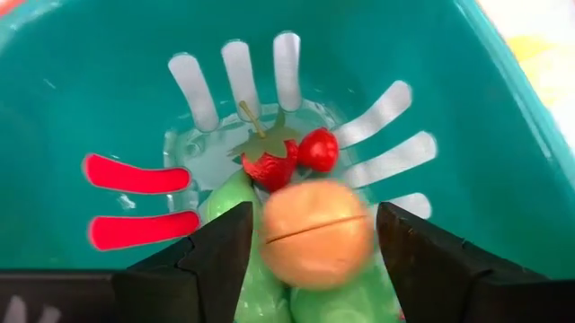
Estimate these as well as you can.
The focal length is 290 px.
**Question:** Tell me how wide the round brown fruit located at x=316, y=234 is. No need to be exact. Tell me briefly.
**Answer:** 42 mm

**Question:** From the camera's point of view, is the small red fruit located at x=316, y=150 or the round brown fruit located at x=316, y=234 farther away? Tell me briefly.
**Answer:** Farther: the small red fruit

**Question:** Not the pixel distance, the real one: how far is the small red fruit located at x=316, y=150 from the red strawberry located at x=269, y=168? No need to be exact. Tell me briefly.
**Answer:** That's roughly 31 mm.

